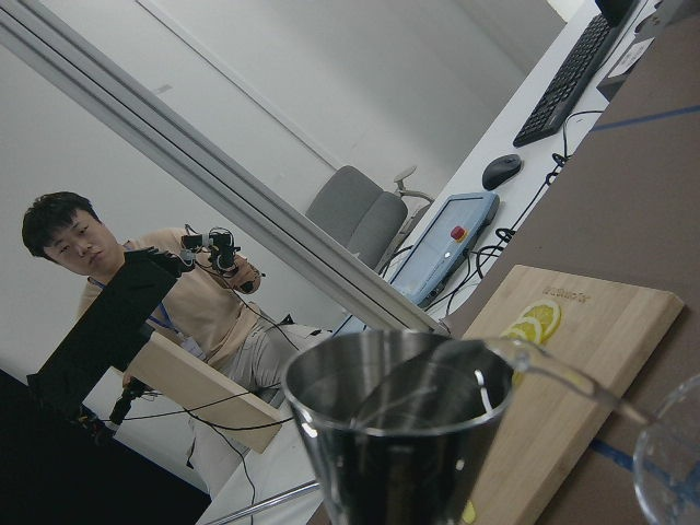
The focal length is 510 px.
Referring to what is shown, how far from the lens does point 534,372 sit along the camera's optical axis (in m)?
0.488

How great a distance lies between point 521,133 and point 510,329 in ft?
2.606

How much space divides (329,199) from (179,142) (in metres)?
1.934

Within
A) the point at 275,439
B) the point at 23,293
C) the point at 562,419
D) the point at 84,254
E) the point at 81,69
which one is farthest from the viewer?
the point at 23,293

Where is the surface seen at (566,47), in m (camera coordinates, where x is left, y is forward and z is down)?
(-0.596, 1.406, -0.603)

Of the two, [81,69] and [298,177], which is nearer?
[81,69]

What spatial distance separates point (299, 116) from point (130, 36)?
849 mm

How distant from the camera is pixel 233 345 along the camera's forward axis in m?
1.698

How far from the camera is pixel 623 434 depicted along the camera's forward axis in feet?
1.312

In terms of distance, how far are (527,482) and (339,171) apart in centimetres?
224.1

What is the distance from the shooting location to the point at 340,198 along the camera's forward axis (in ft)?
8.306

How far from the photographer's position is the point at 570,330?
49.6 centimetres

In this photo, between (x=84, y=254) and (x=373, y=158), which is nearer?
(x=84, y=254)

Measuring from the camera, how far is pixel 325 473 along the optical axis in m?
0.259

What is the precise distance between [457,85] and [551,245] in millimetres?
2425

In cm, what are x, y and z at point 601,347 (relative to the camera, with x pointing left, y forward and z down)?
(-22.3, 45.3, 7.3)

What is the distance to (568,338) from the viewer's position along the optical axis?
493 millimetres

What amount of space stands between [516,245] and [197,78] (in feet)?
7.109

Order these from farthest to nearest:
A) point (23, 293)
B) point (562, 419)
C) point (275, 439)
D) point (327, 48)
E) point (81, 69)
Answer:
point (327, 48)
point (23, 293)
point (275, 439)
point (81, 69)
point (562, 419)

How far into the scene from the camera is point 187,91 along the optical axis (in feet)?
7.991

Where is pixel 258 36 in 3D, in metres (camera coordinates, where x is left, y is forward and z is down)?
(0.454, 2.510, -1.129)

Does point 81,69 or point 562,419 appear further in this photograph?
point 81,69

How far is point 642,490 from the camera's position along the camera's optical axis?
0.506 ft
